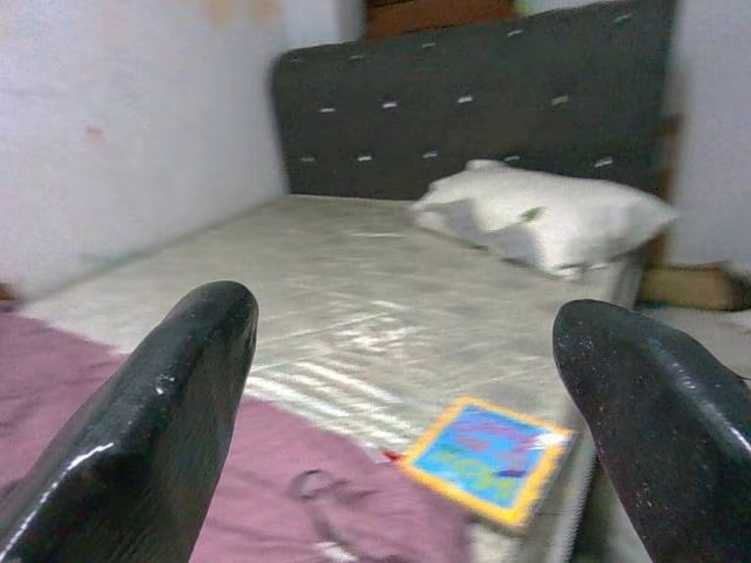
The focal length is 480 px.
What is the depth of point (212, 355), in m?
0.077
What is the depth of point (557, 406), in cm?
68.2
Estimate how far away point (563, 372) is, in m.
0.101
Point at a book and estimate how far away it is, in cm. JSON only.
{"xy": [488, 459], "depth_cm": 58.6}
